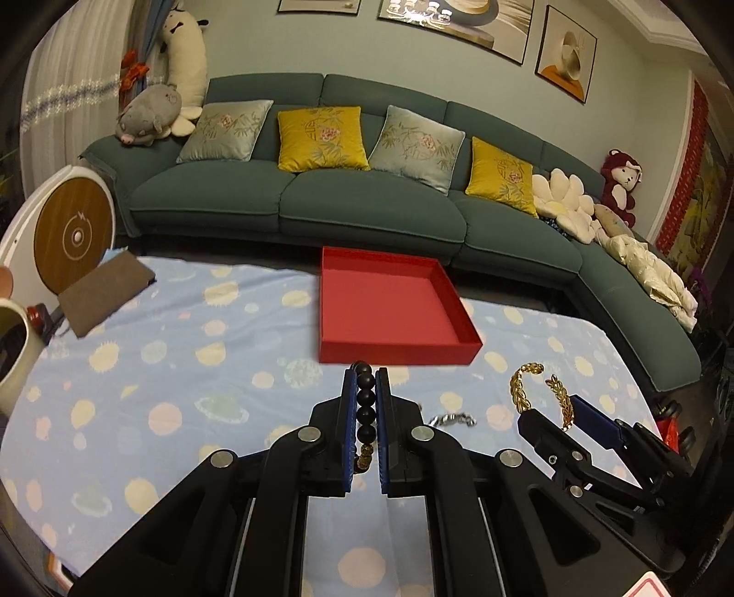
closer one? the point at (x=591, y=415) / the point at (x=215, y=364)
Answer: The point at (x=591, y=415)
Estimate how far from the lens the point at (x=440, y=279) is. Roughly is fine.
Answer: Roughly 56 cm
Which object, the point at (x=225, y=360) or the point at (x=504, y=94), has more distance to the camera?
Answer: The point at (x=504, y=94)
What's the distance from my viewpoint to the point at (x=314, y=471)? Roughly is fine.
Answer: Roughly 7 cm
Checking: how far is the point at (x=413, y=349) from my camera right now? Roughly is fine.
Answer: Roughly 39 cm
